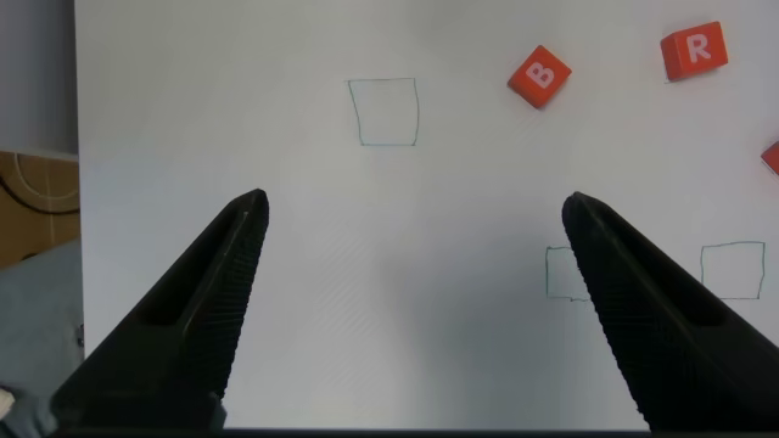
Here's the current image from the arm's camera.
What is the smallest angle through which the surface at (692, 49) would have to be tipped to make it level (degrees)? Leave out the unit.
4
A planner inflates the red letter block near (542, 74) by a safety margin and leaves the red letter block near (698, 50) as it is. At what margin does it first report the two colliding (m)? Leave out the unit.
0.068
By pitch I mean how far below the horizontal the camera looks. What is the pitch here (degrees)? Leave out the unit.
87
